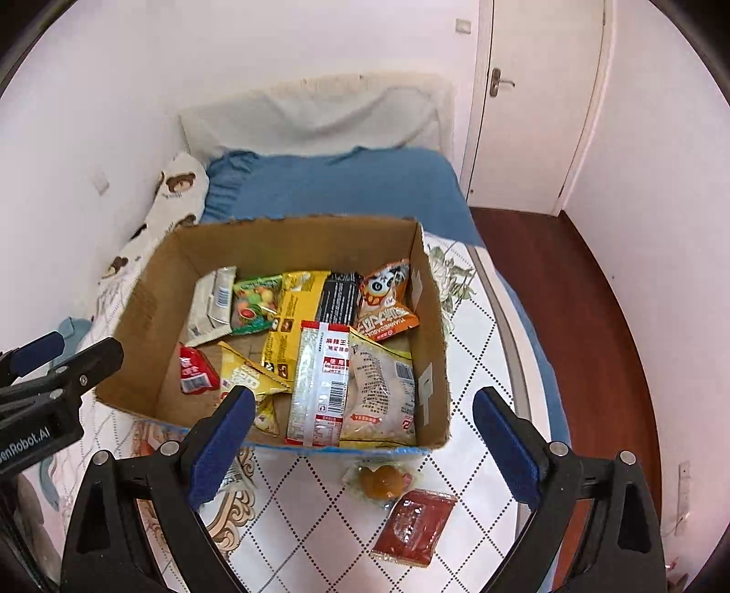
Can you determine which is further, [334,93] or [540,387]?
[334,93]

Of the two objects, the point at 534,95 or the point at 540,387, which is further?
the point at 534,95

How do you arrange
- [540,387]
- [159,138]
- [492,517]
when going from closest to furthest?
[492,517]
[540,387]
[159,138]

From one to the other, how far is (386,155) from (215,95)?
3.281 feet

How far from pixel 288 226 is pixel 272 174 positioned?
111.0cm

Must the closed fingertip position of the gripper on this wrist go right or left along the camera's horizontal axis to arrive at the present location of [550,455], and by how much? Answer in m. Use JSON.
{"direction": "right", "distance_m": 0.053}

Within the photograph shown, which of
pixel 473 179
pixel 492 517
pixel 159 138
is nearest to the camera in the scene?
pixel 492 517

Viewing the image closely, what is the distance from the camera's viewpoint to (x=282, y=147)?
1.296m

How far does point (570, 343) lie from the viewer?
1.141 m

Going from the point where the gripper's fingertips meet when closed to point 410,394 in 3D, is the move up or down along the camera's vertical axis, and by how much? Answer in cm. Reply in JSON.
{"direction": "down", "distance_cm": 4.5}

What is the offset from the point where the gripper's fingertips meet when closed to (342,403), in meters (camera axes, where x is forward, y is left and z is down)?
(0.135, 0.023, 0.057)

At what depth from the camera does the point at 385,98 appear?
1103mm

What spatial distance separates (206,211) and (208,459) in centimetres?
132.2

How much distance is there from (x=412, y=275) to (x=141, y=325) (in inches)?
13.18

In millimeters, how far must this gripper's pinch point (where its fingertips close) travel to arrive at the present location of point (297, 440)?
171

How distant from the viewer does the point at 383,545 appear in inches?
8.04

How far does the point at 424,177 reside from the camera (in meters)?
1.135

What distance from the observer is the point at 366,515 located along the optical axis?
0.223 meters

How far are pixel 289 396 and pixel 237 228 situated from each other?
0.208 metres

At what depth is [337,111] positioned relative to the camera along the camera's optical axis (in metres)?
1.159

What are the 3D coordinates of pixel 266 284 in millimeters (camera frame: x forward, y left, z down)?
(346, 126, -29)

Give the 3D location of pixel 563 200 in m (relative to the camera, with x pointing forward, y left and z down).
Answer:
(1.589, -1.457, -0.788)

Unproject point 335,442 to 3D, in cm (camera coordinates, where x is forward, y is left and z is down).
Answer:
(25.2, 2.9, 13.1)

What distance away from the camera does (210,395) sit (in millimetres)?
281

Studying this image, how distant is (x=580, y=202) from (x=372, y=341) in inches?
80.00

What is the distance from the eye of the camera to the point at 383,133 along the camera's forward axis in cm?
125.0

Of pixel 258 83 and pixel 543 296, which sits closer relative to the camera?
pixel 258 83
